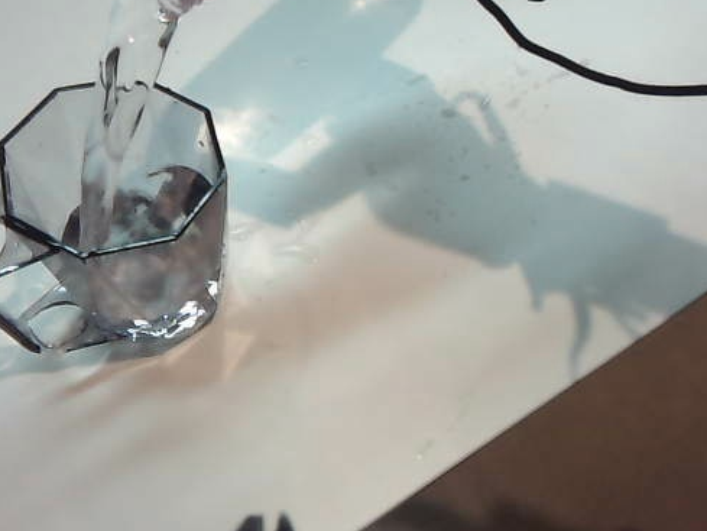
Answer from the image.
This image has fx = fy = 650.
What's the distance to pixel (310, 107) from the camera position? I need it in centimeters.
Measured from the camera, pixel (310, 107) is 39.3 cm away.
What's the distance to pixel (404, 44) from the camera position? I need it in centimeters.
Measured from the camera, pixel (404, 44) is 42.7 cm away.
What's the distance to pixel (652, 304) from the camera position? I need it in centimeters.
Measured from the camera, pixel (652, 304) is 35.1 cm away.
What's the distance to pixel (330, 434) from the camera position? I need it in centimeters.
Measured from the camera, pixel (330, 434) is 29.9 cm away.
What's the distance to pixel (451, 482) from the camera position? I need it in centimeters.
Measured from the camera, pixel (451, 482) is 32.6 cm away.
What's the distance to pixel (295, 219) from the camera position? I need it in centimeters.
Measured from the camera, pixel (295, 219) is 35.4 cm away.
